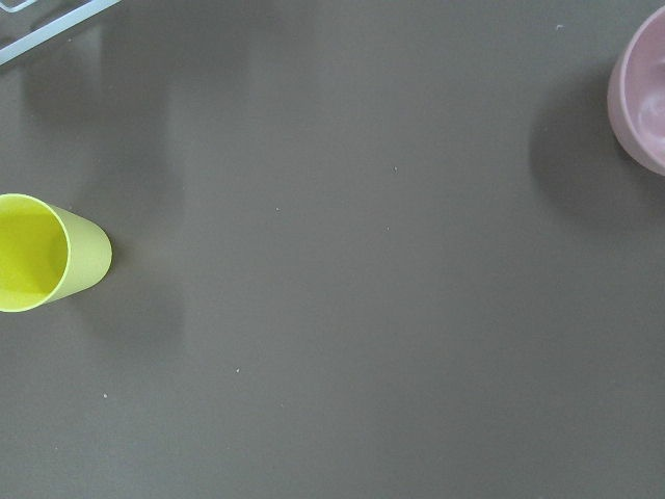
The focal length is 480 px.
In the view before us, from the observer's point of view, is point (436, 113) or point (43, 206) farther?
point (436, 113)

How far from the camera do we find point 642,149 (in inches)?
13.32

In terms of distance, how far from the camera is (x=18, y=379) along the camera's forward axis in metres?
0.392

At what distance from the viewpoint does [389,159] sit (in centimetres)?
39.2

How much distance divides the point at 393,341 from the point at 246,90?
23.6 cm

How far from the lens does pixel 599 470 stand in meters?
0.386

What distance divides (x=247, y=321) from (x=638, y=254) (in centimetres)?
32.0

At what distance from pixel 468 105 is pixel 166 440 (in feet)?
1.195

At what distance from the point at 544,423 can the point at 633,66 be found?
0.970 ft

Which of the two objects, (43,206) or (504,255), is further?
(504,255)

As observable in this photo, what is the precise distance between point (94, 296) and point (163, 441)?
130mm

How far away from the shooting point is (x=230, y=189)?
1.289ft

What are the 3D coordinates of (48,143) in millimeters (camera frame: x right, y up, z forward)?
(-233, 89, 395)

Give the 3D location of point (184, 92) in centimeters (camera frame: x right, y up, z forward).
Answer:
(-12.1, 13.1, 39.5)

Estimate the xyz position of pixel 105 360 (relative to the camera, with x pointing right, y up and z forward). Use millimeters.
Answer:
(-184, -87, 391)

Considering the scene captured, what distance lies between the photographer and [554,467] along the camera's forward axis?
0.386 meters

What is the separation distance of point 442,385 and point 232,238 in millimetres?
206

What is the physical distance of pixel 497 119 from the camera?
39.2 cm

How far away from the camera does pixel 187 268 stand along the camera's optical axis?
392 mm

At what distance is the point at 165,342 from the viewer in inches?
15.40
